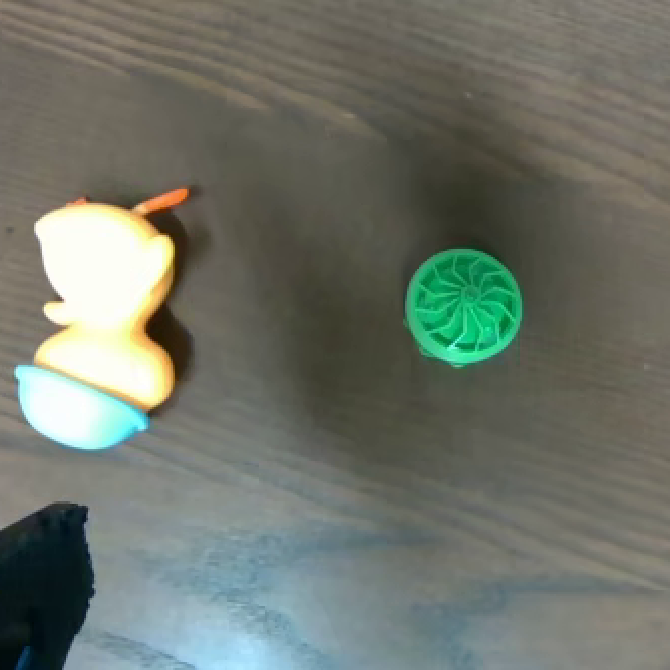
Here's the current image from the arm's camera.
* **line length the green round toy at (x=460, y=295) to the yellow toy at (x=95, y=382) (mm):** 153
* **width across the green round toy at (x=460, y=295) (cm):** 5.0
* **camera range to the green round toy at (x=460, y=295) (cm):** 28.6
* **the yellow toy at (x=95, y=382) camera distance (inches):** 9.9
